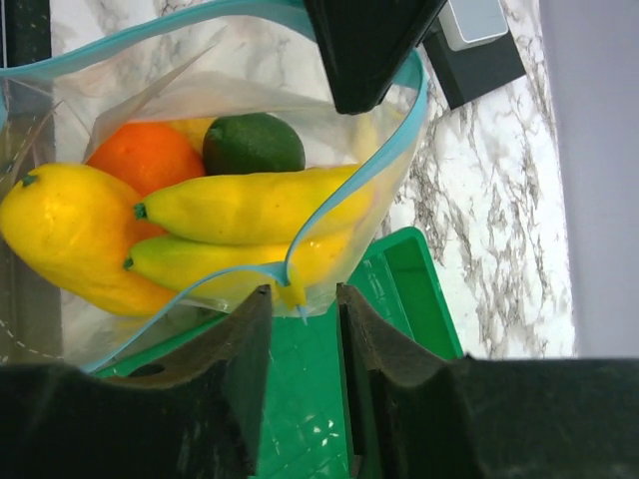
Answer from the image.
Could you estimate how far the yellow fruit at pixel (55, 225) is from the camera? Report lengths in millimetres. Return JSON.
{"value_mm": 157}
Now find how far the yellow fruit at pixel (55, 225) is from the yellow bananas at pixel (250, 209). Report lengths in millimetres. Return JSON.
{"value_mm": 78}
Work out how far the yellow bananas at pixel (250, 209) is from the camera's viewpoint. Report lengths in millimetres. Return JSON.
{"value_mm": 174}
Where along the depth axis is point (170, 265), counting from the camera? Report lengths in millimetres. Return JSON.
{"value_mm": 179}
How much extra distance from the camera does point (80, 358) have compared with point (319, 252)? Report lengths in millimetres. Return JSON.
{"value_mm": 144}
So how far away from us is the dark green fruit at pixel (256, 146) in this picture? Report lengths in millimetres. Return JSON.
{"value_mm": 246}
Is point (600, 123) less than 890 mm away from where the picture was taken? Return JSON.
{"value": true}
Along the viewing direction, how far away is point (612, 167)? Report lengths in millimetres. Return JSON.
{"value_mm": 596}
